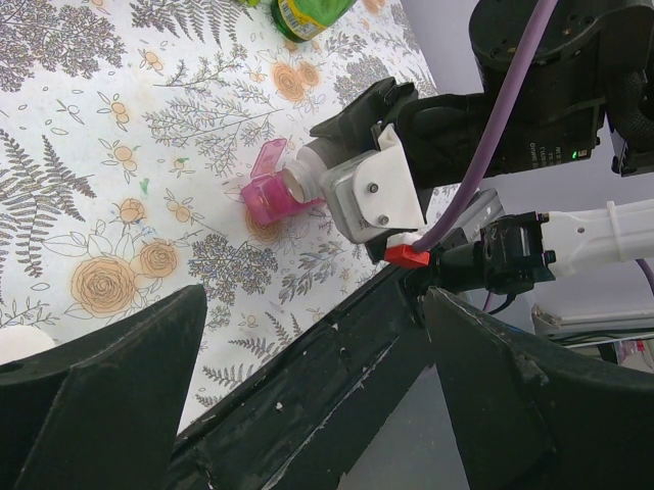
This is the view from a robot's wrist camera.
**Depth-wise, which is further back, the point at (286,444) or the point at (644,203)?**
point at (644,203)

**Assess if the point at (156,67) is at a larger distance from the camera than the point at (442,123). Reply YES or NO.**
YES

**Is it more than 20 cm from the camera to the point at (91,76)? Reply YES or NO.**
YES

